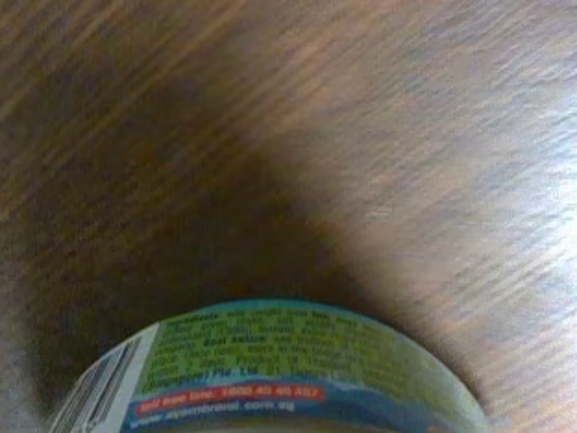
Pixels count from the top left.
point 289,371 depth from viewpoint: 7 cm.
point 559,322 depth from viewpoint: 9 cm.
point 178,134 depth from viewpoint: 8 cm.
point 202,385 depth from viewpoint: 6 cm.
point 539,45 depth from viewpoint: 8 cm.
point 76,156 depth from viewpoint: 8 cm.
